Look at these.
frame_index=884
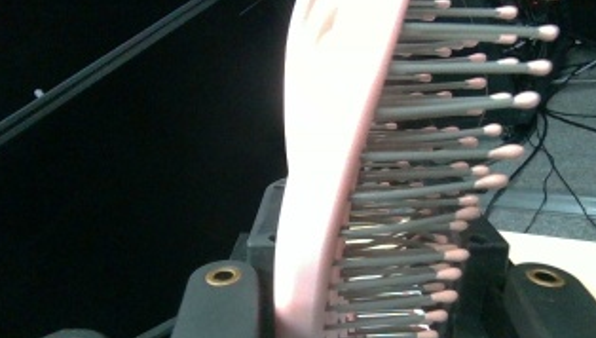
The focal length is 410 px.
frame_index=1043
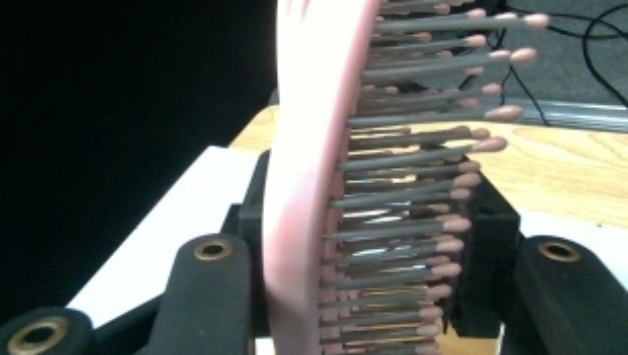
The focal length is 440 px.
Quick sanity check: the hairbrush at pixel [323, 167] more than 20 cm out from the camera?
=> No
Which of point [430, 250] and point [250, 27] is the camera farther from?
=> point [250, 27]
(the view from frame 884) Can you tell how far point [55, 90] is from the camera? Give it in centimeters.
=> 99.5
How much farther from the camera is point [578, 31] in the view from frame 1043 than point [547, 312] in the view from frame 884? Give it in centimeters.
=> 123.6
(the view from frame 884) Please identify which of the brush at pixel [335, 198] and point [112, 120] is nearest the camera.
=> brush at pixel [335, 198]
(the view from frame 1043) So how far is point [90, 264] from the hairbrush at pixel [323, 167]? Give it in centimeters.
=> 123.0
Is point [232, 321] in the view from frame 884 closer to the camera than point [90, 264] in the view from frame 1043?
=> Yes
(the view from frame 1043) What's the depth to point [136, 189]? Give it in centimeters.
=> 117.3
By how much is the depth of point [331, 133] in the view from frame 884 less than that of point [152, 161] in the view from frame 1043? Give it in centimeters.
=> 112.5
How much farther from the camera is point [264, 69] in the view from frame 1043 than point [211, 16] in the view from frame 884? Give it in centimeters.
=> 19.1
